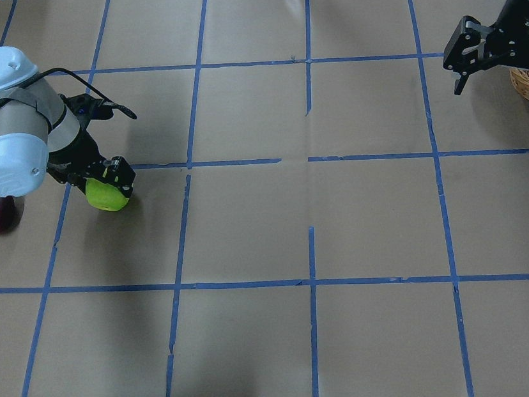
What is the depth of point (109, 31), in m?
1.048
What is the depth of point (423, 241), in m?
0.802
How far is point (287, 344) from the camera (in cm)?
74.5
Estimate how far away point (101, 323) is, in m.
0.775
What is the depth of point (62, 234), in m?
0.847
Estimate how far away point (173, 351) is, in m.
0.748
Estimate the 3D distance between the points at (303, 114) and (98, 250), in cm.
47.5
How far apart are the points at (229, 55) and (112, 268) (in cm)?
50.5
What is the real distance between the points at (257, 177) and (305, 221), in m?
0.130
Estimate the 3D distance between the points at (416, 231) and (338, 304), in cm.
19.4
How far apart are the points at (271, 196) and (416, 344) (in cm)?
36.2
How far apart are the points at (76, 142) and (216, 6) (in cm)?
53.0
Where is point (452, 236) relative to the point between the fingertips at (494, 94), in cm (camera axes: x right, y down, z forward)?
3.2, 21.6, 25.2
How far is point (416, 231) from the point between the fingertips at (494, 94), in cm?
33.4
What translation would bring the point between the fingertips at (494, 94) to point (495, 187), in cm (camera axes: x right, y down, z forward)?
12.5, 12.9, 28.5
